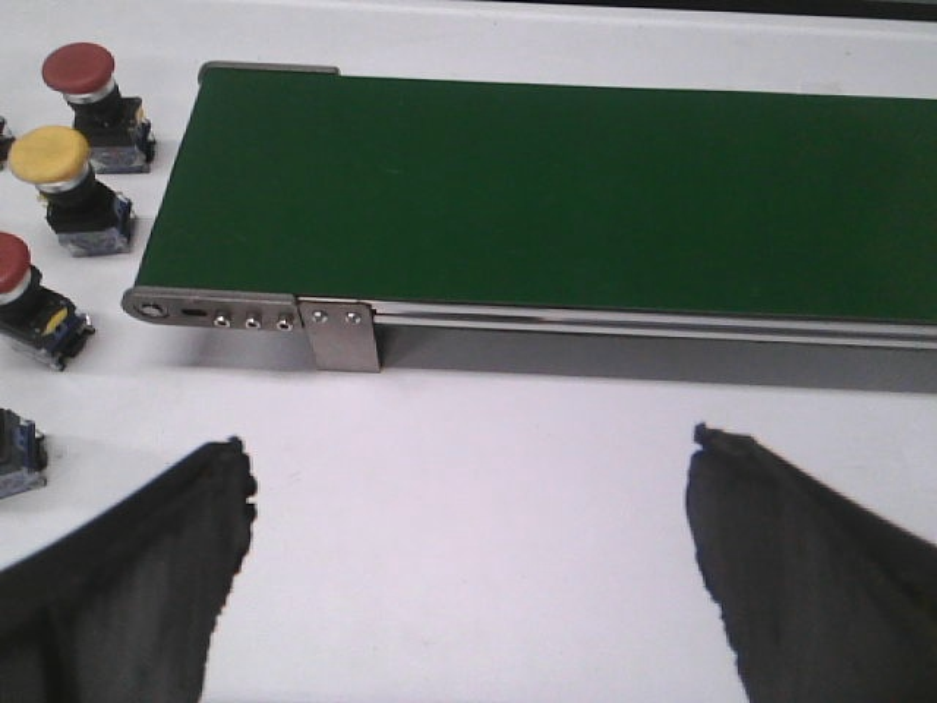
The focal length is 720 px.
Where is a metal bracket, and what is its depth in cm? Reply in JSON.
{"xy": [340, 328], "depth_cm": 35.2}
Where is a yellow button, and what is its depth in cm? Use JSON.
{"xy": [50, 154], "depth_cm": 36.7}
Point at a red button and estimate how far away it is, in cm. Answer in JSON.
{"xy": [76, 69], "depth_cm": 39.9}
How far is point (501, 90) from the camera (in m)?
0.41
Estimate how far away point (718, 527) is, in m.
0.11
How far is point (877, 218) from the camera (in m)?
0.36
